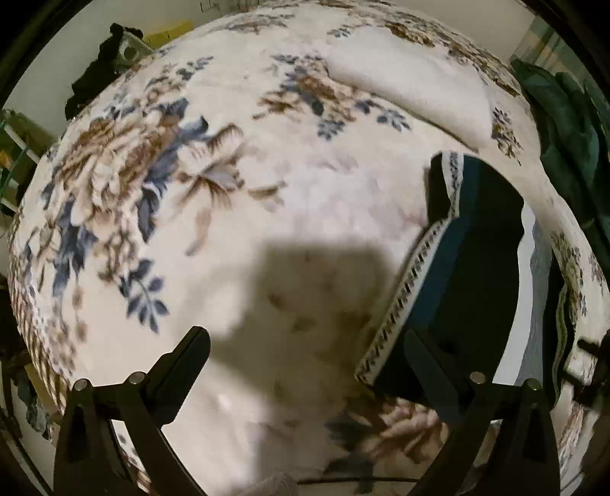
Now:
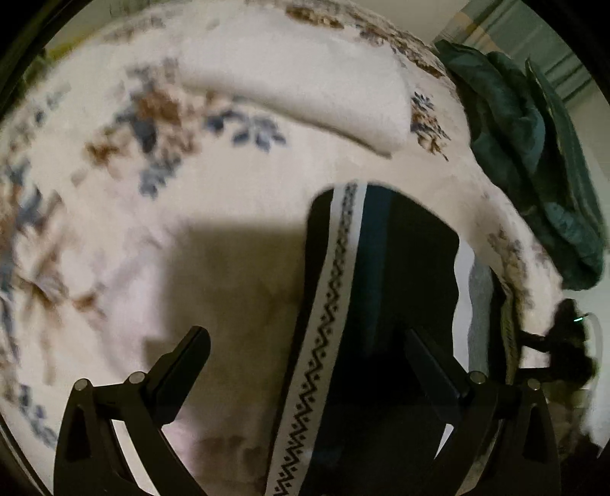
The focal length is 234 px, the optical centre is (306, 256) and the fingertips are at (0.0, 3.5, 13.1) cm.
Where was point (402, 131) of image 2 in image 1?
[486, 133]
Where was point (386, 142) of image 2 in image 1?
[475, 140]
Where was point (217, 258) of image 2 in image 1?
[374, 184]
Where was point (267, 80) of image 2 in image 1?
[397, 86]
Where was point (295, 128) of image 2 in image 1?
[415, 120]
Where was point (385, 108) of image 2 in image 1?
[474, 114]
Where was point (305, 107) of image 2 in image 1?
[422, 108]
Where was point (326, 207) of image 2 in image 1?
[439, 163]
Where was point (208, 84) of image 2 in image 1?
[352, 80]
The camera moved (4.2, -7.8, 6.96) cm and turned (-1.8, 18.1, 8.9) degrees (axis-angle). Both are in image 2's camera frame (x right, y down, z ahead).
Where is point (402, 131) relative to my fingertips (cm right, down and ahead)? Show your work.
Same point in image 1: (486, 133)
Lens distortion: too large to triangulate
Depth by eye ≈ 20.1 cm
Right of the camera ≈ 9.8 cm
Down from the camera ≈ -12.9 cm
From the fingertips = (right, down, depth) - fingertips = (9.8, -12.9, 20.1) - (0.0, 3.5, 13.1) = (9.8, -16.4, 7.0) cm
Is that point where the fingertips would close? no
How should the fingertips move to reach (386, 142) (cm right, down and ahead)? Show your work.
Same point in image 1: (475, 140)
Lens distortion: too large to triangulate
Depth by eye ≈ 21.1 cm
Right of the camera ≈ 8.3 cm
Down from the camera ≈ -11.7 cm
From the fingertips = (right, down, depth) - fingertips = (8.3, -11.7, 21.1) - (0.0, 3.5, 13.1) = (8.3, -15.2, 8.0) cm
Is that point where the fingertips would close? no
